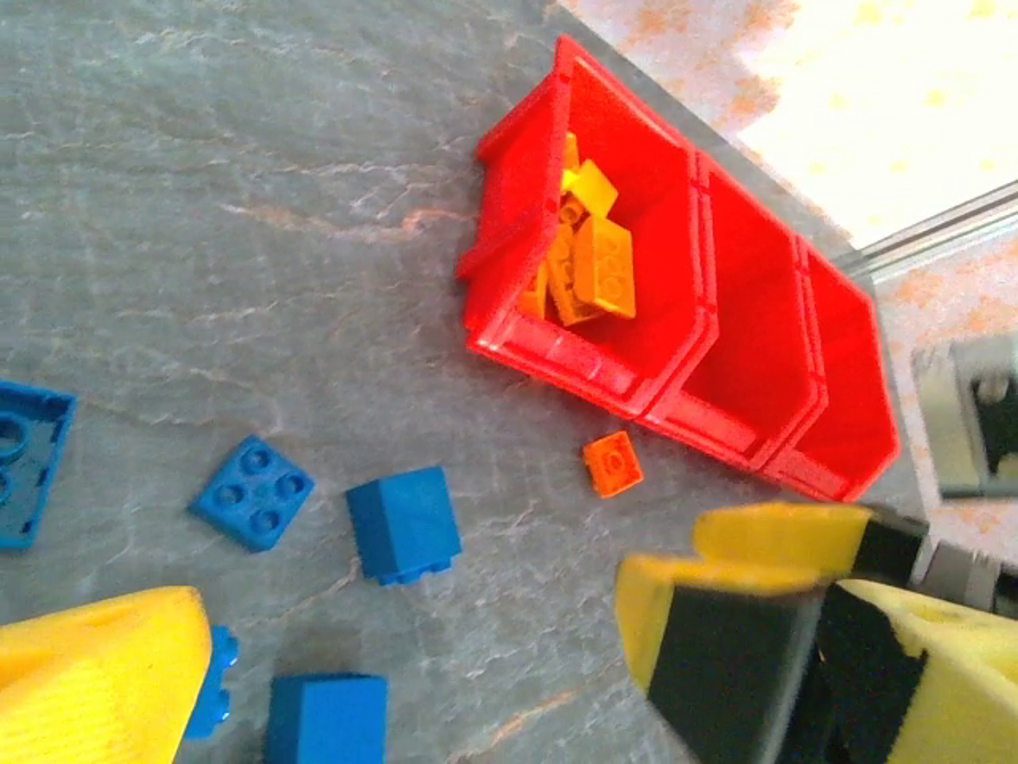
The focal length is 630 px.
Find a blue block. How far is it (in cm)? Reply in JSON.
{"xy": [37, 414], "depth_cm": 20.0}
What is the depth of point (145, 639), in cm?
8.5
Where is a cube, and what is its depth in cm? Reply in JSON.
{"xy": [401, 513], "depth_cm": 25.1}
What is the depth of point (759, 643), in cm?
15.0
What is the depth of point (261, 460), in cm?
23.5
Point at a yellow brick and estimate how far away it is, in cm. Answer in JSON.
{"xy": [602, 247], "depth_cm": 38.2}
